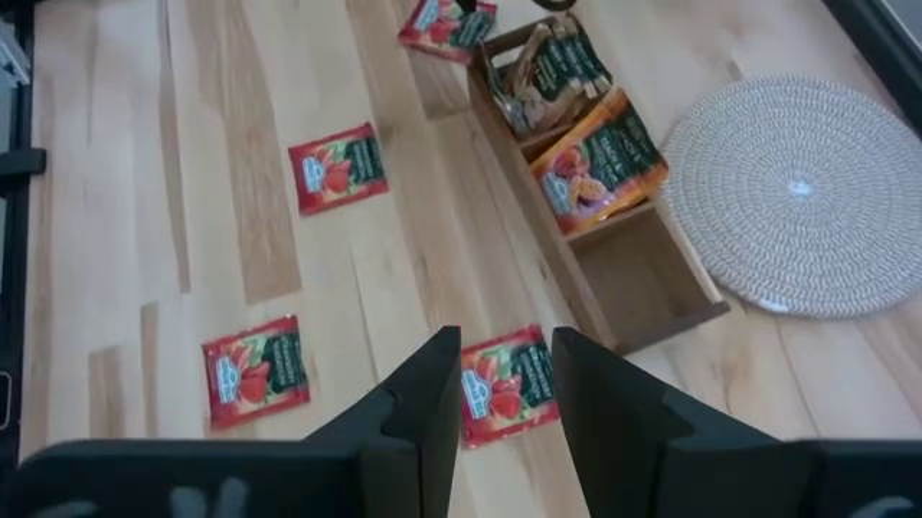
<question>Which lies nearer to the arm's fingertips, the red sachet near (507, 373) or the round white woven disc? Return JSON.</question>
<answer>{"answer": "red sachet"}</answer>
